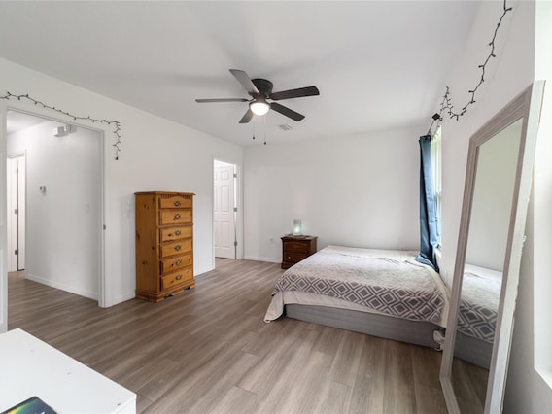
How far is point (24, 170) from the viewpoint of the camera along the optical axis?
4140 mm

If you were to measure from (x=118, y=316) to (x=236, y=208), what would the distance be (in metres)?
2.98

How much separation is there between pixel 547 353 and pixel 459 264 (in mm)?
730

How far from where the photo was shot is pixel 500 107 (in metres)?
1.19

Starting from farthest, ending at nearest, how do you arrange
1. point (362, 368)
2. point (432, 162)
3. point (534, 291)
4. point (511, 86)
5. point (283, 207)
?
point (283, 207), point (432, 162), point (362, 368), point (511, 86), point (534, 291)

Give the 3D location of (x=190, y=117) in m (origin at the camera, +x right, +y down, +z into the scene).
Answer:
(-1.26, -1.35, 3.48)

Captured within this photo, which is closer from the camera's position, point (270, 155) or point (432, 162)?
point (432, 162)

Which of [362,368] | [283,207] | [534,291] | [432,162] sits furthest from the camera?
[283,207]

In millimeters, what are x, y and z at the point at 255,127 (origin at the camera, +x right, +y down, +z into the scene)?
(-347, -1348, 3930)

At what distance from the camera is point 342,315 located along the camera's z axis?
2336 mm

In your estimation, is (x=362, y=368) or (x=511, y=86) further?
(x=362, y=368)

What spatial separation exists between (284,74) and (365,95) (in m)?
1.12

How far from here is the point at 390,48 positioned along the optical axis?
1909 mm

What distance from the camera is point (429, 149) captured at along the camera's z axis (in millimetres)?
3217

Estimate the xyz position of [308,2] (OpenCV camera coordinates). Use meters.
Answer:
(0.21, -1.32, 1.49)

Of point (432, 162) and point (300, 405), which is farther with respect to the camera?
point (432, 162)

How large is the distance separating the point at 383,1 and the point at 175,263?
3.52 metres

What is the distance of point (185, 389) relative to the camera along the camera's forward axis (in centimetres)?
159

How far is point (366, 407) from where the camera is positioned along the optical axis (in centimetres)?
142

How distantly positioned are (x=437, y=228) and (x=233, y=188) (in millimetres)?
3931

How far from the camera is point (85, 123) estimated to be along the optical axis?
8.91ft

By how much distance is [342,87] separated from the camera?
2573mm

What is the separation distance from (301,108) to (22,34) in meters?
2.63
